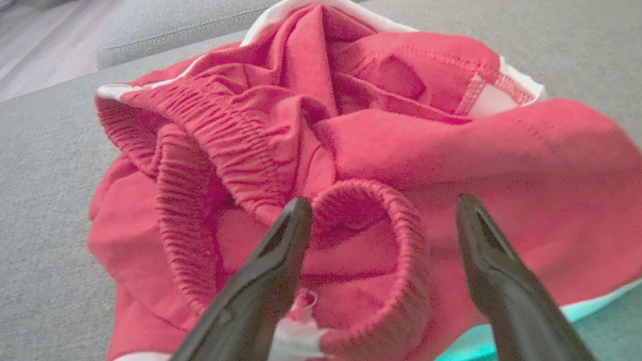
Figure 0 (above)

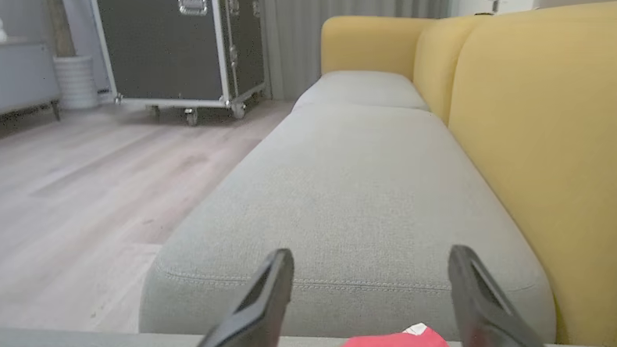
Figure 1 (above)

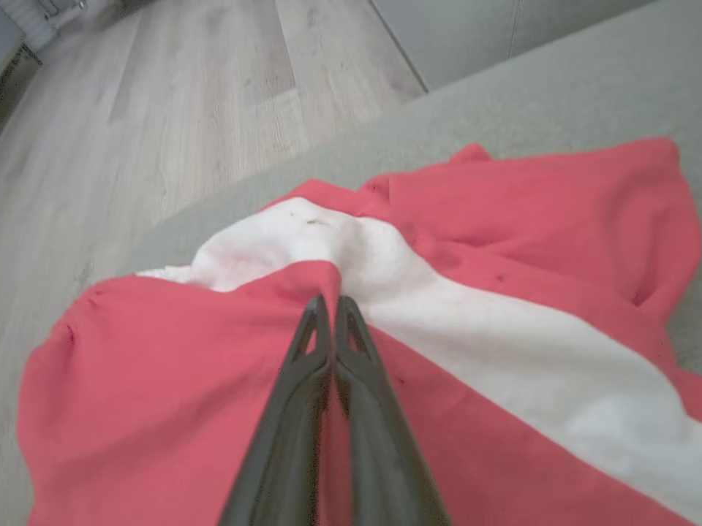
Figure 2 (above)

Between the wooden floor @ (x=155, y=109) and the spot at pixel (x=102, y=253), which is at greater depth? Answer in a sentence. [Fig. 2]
As for the wooden floor @ (x=155, y=109) and the spot at pixel (x=102, y=253), the farther away is the wooden floor @ (x=155, y=109).
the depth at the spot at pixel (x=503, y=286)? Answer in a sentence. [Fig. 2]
The estimated depth of the spot at pixel (x=503, y=286) from the camera is 5.1 inches.
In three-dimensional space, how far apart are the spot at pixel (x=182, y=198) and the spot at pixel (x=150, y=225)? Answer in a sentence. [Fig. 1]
A string stretched from the spot at pixel (x=182, y=198) to the spot at pixel (x=150, y=225) would measure 8.4 inches.
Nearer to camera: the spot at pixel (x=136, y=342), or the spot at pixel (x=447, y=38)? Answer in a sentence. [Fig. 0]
Checking the spot at pixel (x=136, y=342) against the spot at pixel (x=447, y=38), the one with less depth is the spot at pixel (x=136, y=342).
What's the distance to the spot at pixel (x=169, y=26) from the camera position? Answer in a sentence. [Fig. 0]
Seen from the camera, the spot at pixel (x=169, y=26) lies at a depth of 21.2 inches.
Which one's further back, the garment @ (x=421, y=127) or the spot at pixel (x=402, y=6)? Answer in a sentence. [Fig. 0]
In terms of distance to the camera, between the garment @ (x=421, y=127) and the spot at pixel (x=402, y=6) the larger belongs to the spot at pixel (x=402, y=6).
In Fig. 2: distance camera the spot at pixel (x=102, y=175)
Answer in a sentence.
The picture puts the spot at pixel (x=102, y=175) at a depth of 43.6 inches.
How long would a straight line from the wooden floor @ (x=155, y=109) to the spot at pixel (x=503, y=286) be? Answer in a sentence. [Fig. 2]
A straight line from the wooden floor @ (x=155, y=109) to the spot at pixel (x=503, y=286) would be 56.1 inches long.
